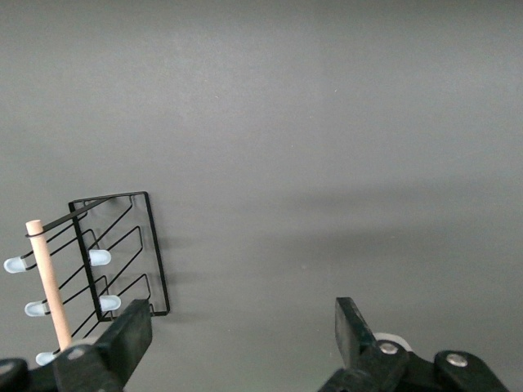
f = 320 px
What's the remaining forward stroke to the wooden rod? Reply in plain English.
Roughly 16.0 centimetres ahead of the tips.
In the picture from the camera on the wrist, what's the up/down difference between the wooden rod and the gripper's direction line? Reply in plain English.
Jog 0.3 centimetres up.
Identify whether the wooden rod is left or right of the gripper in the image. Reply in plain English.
Left, that's it.
